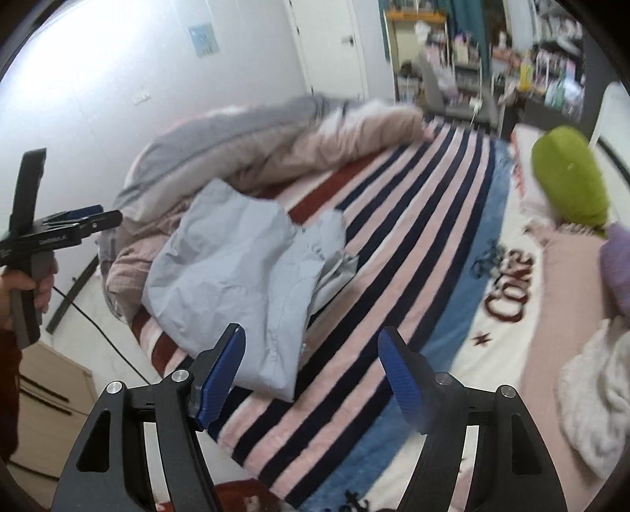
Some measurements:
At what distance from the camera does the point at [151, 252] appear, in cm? Roughly 49.5 cm
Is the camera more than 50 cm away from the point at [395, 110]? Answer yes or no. Yes
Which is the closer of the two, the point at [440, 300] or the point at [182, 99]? The point at [440, 300]
